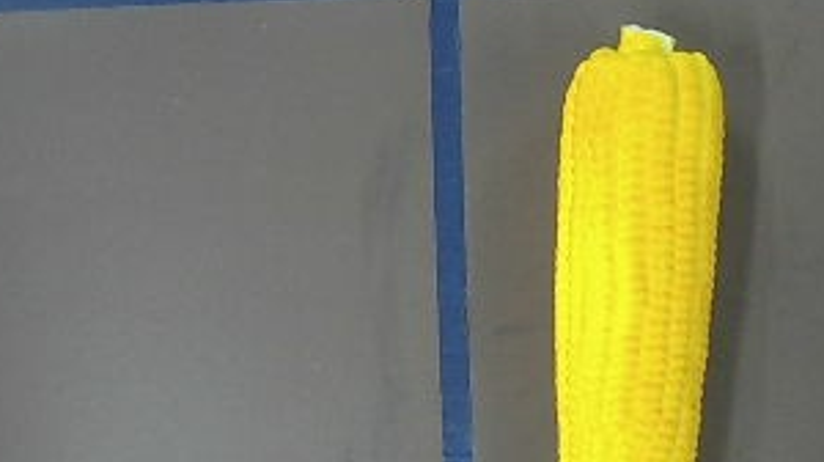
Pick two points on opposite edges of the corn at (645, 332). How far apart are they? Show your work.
Physical size: about 4.5 cm
Endpoints: (556, 326), (707, 337)
Apparent size = sqrt((707 - 556)^2 + (337 - 326)^2) = 151 px
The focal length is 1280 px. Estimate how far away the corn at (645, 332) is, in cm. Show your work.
Depth = focal length * physical size / apparent size = 1280 * 4.5 / 151 = 38.1 cm
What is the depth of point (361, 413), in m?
0.42
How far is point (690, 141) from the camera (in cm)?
37.7
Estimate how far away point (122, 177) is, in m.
0.42
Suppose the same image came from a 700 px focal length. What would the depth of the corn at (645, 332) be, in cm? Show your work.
Depth = focal length * physical size / apparent size = 700 * 4.5 / 151 = 20.9 cm
